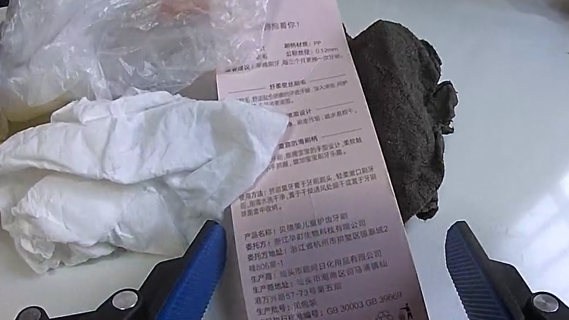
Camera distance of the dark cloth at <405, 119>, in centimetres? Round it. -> 13cm
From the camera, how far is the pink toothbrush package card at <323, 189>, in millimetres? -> 115mm
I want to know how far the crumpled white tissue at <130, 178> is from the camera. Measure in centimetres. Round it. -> 10cm
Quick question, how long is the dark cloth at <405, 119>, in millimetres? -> 69mm
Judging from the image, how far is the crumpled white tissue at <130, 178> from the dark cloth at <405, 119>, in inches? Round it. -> 4in
